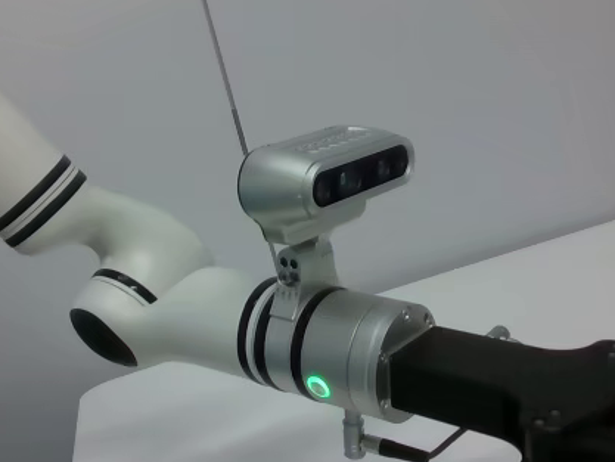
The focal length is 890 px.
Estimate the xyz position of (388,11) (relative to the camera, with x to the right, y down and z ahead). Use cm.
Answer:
(8.3, -22.5, 92.3)

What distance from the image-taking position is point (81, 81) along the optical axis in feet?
2.83

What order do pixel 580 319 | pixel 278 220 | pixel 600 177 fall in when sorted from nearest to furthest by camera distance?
pixel 278 220, pixel 580 319, pixel 600 177

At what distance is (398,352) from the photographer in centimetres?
48.9

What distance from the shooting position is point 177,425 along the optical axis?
80.9 centimetres

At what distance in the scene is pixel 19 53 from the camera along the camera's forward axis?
84.3 centimetres

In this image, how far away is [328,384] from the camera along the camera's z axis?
0.51m

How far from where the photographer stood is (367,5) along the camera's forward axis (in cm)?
91.7

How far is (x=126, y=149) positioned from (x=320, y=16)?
0.24 metres

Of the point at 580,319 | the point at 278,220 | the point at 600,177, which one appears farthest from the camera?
the point at 600,177

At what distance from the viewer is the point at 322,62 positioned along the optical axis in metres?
0.92

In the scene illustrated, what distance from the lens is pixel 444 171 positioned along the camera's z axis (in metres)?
0.98

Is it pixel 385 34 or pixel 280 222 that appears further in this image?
pixel 385 34

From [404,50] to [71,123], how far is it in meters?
0.35

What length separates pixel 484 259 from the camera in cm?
101.6

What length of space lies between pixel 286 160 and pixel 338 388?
0.432 feet

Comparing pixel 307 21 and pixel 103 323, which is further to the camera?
pixel 307 21

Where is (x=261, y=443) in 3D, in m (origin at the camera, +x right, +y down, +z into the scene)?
(-0.038, 0.176, 0.735)

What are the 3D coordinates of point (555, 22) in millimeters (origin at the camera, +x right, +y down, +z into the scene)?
(264, -222, 974)

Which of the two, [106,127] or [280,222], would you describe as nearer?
[280,222]

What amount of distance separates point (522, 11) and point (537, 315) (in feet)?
1.10

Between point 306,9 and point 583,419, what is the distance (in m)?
0.58

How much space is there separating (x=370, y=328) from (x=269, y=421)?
30.2 cm
